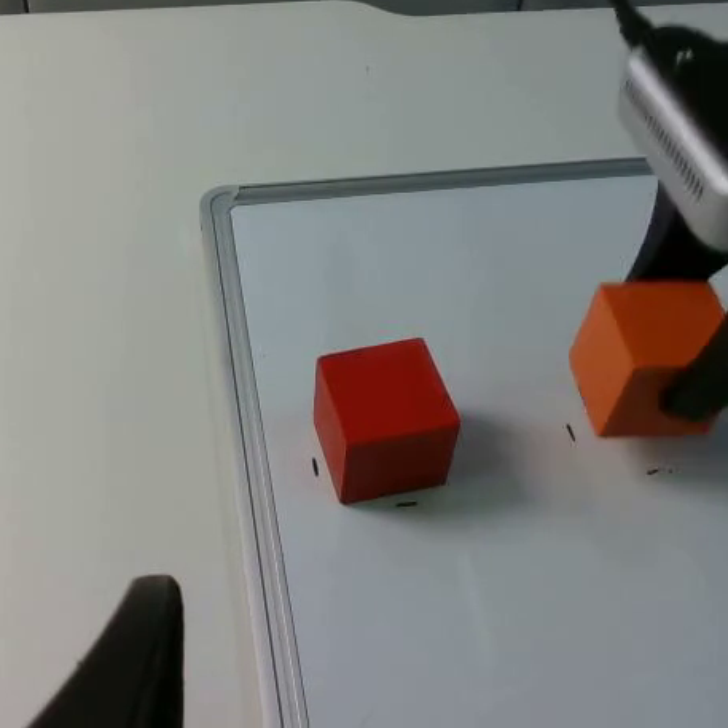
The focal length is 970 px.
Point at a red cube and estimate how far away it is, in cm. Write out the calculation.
Pixel: (386, 416)
Edges: (372, 347), (400, 491)
Size in pixels = sqrt((400 - 372)**2 + (491 - 347)**2) = 147 px
Actual size ~ 6.5 cm
Distance = focal length * actual size / size in pixels = 970 * 6.5 / 147 = 42.9 cm
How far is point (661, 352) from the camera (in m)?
0.393
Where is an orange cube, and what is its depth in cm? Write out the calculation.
Pixel: (644, 330)
Edges: (647, 282), (647, 435)
Size in pixels = 435 - 282 = 153 px
Actual size ~ 6.5 cm
Distance = focal length * actual size / size in pixels = 970 * 6.5 / 153 = 41.2 cm
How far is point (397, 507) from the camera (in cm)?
43.5
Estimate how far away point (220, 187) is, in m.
0.586
